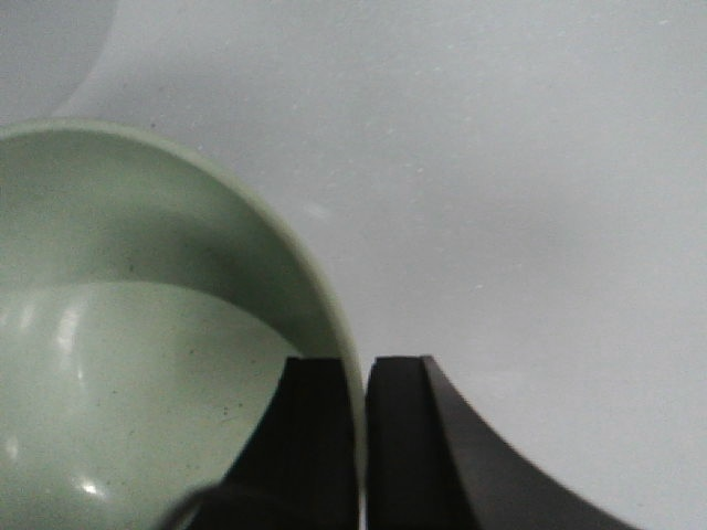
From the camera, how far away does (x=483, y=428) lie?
89mm

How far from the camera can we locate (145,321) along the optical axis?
174 mm

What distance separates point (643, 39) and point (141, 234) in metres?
0.181

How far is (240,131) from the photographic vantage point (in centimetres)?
20.3

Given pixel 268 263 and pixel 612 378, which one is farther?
pixel 612 378

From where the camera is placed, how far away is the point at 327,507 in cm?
7.4

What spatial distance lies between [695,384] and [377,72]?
157mm

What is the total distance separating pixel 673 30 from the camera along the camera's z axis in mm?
191

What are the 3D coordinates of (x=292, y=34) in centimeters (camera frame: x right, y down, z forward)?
(-2.1, -8.1, 20.3)

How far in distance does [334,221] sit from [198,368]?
0.070 meters

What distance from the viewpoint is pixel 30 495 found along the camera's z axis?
155 millimetres

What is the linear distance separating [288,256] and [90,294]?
0.208 ft

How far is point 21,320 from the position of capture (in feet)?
0.536

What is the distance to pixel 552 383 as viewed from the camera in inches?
7.65

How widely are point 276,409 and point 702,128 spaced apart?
0.178 meters

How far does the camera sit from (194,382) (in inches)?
6.87

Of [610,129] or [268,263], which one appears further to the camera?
[610,129]

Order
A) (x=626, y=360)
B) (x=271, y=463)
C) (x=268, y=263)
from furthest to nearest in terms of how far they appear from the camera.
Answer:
1. (x=626, y=360)
2. (x=268, y=263)
3. (x=271, y=463)

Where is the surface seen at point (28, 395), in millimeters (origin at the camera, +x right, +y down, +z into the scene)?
(-95, 42, 162)

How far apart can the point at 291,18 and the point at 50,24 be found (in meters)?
0.094

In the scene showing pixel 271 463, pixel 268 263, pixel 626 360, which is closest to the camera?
pixel 271 463

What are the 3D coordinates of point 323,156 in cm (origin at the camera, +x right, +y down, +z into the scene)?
(-1.0, -3.5, 20.1)

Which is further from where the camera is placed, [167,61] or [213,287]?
[167,61]
